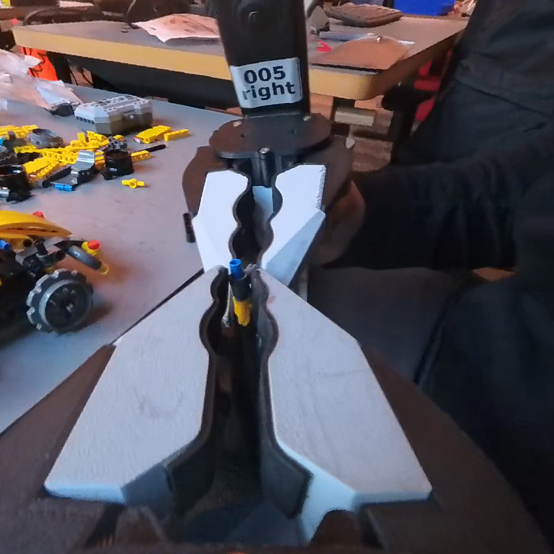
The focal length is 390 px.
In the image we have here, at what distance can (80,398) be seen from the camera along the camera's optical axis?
7.5 centimetres

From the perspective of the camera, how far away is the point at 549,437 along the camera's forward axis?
17.8 centimetres

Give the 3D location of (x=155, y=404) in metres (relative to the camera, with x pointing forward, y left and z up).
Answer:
(0.075, 0.025, -0.026)

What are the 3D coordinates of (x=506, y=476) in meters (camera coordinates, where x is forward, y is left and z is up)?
(0.205, -0.117, -0.105)

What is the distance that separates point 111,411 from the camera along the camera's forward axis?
73 millimetres

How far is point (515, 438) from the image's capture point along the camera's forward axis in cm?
20.0

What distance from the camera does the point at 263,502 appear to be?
158 millimetres

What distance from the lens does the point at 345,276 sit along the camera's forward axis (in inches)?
15.49

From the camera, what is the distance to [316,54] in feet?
2.214

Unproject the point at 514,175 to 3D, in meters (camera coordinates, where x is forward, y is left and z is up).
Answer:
(0.330, -0.181, 0.076)

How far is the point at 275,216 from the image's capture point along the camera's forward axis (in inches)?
7.30

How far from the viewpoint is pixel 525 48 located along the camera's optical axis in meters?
0.882
